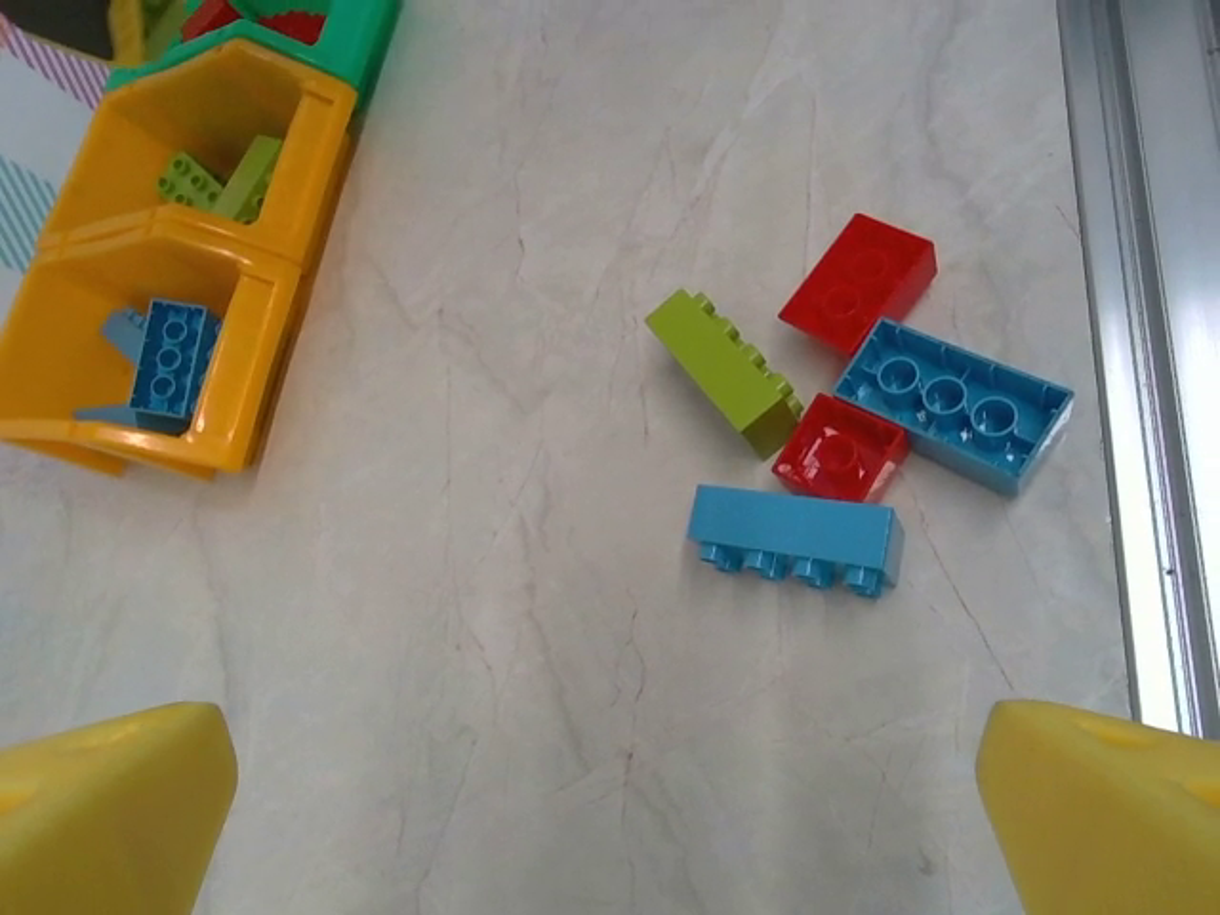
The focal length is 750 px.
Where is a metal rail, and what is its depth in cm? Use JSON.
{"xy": [1144, 382], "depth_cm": 23.1}
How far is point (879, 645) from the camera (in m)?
0.240
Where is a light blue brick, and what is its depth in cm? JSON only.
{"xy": [795, 540], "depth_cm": 23.3}
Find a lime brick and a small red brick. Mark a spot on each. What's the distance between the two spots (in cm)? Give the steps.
Lime brick: at (723, 372), depth: about 26.3 cm
Small red brick: at (839, 448), depth: about 24.5 cm
Difference in the image plane: about 4.4 cm
Depth difference = 26.3 - 24.5 = 1.8 cm
Straight-line distance = sqrt(difference in the image plane^2 + depth difference^2) = sqrt(4.4^2 + 1.8^2) = 4.8 cm
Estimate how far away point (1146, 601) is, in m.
0.212
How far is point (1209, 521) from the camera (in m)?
0.212
